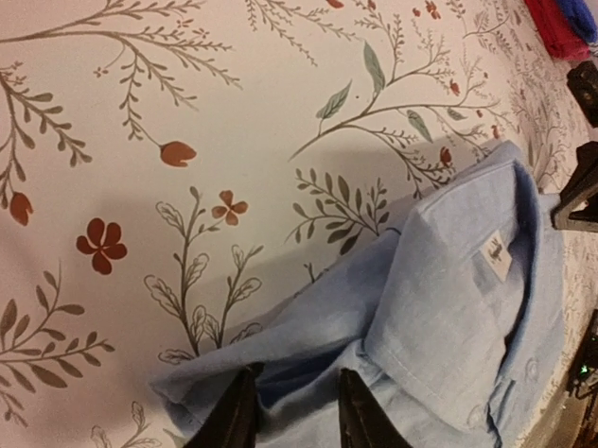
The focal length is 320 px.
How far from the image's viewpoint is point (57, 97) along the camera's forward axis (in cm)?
8.1

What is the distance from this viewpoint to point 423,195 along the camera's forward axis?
159mm

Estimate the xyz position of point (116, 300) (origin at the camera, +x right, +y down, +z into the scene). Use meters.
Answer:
(-0.059, 0.025, 0.092)

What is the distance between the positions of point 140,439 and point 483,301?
14.4cm

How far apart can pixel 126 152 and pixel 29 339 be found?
0.235 feet

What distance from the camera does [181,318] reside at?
102 millimetres

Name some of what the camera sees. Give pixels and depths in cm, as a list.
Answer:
- white neck label (496, 254): 13.9 cm

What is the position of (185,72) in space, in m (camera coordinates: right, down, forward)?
(-0.041, -0.055, 0.102)

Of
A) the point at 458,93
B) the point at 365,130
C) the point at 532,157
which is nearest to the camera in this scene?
the point at 365,130

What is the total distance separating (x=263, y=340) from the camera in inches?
3.93

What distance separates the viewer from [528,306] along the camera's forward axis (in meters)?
0.152

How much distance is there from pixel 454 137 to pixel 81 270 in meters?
0.199

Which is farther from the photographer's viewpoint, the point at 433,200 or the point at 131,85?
the point at 433,200

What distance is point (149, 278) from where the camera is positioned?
9.7 centimetres

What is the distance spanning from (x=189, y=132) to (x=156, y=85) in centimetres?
2.1

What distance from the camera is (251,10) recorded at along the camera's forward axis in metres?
0.114

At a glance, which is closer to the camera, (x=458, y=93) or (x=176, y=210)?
(x=176, y=210)

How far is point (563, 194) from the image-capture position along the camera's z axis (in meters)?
0.202
